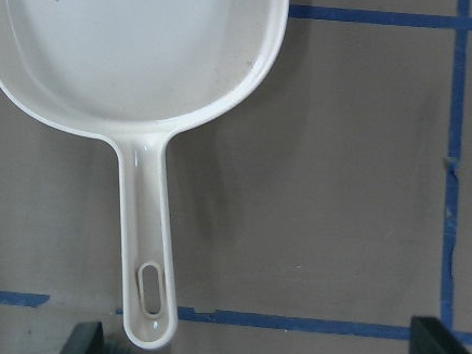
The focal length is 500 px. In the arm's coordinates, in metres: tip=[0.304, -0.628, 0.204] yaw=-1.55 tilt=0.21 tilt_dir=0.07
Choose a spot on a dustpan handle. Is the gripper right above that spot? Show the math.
Dustpan handle: pixel (146, 250)
Going straight down, the gripper lands at: (237, 257)
Offset right in the picture ≈ -0.059 m
Offset up in the picture ≈ 0.013 m
Picture right, in the arm's axes = (cos(yaw), sin(yaw)) = (cos(-1.55), sin(-1.55)) = (0.021, -1.000)
Picture up, in the arm's axes = (-sin(yaw), cos(yaw)) = (1.000, 0.021)
Move = offset right * picture right + offset up * picture up = -0.059 * (0.021, -1.000) + 0.013 * (1.000, 0.021) = (0.012, 0.059) m
Target = tip + move = (0.304, -0.628) + (0.012, 0.059) = (0.316, -0.569) m
Length of the move = sqrt(0.012^2 + 0.059^2) = 0.060 m
Lined up (within 0.02 m)? 0.060 >= 0.02, so no
